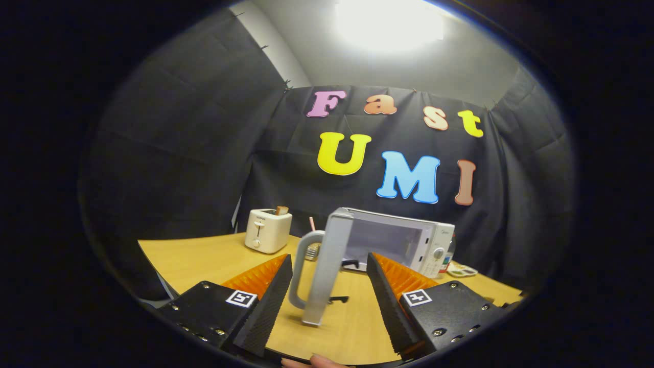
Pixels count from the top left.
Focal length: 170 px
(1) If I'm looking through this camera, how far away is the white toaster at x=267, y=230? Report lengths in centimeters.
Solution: Estimated at 51 cm.
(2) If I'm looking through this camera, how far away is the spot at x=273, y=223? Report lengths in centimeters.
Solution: Estimated at 52 cm.
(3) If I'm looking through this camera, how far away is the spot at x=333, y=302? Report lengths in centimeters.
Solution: Estimated at 29 cm.
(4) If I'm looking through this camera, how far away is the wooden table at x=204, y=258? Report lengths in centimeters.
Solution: Estimated at 32 cm.
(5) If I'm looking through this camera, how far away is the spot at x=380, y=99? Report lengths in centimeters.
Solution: Estimated at 99 cm.
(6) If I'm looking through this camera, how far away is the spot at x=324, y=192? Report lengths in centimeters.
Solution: Estimated at 92 cm.
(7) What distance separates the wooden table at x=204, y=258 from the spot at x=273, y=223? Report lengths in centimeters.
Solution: Roughly 26 cm.
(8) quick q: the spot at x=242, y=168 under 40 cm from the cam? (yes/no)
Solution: no
